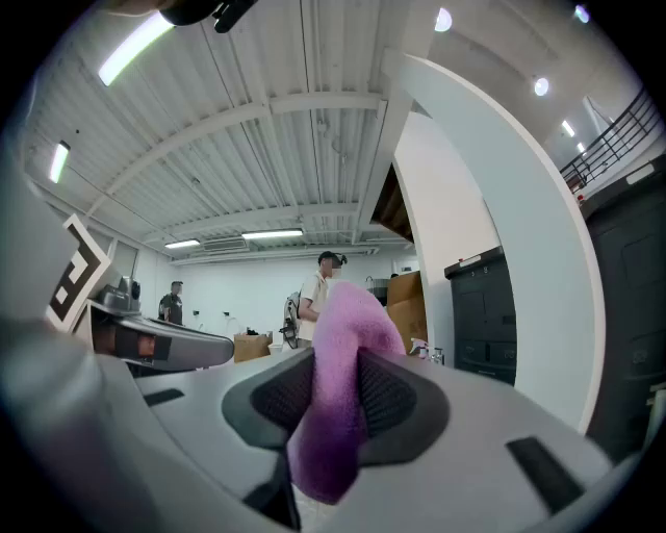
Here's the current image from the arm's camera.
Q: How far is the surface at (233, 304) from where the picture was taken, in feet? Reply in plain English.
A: Around 11.6 feet.
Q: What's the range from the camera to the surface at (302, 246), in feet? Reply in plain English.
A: Somewhere near 12.9 feet.
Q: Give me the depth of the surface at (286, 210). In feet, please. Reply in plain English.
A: Its depth is about 8.5 feet.
